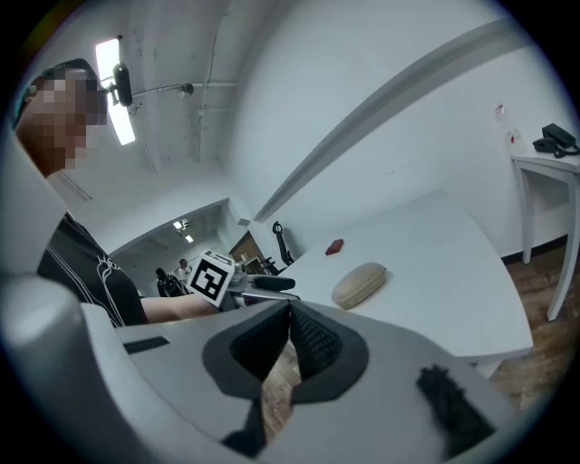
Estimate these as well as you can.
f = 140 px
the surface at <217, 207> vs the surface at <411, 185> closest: the surface at <411, 185>
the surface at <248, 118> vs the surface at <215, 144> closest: the surface at <248, 118>
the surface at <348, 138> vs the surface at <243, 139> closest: the surface at <348, 138>
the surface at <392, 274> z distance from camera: 32 centimetres
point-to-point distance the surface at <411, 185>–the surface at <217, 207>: 426 centimetres
